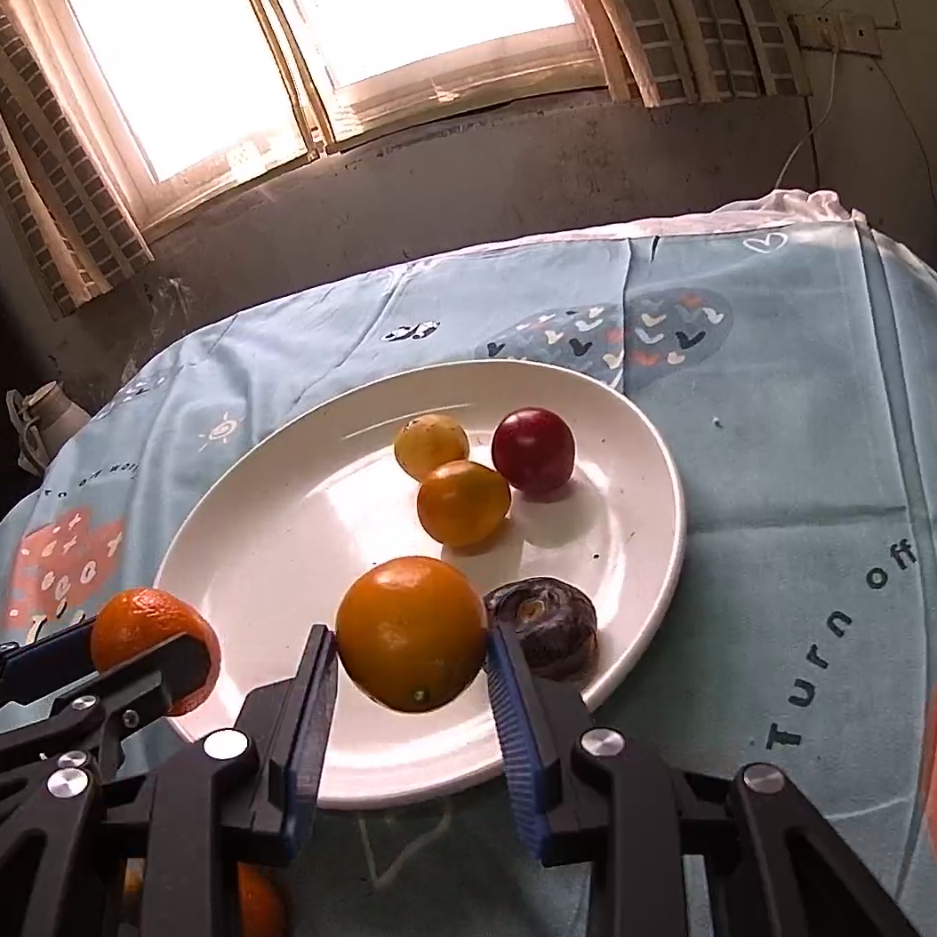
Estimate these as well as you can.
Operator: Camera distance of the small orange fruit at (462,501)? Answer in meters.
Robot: That's 0.235 meters.
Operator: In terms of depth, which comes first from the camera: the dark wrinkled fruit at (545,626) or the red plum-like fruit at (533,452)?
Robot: The dark wrinkled fruit, it seems.
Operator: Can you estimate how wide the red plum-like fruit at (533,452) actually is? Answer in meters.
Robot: It's about 0.041 meters across.
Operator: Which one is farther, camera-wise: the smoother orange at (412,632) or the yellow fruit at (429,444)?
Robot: The yellow fruit, by depth.
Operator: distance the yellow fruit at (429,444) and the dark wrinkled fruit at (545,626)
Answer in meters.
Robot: Roughly 0.121 meters in a straight line.
